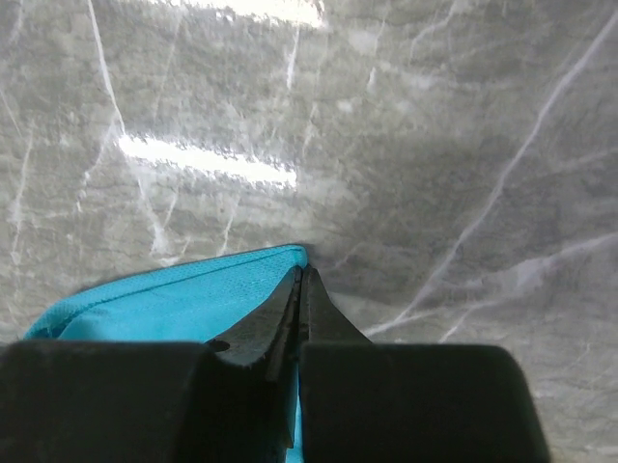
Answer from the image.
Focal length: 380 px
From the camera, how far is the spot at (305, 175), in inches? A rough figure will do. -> 5
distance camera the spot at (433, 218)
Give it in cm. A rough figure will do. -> 13
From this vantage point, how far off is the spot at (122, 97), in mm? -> 129
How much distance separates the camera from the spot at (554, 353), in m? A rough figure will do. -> 0.15
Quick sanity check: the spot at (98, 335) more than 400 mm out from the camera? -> no
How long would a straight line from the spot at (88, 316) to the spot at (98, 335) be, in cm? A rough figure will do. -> 1
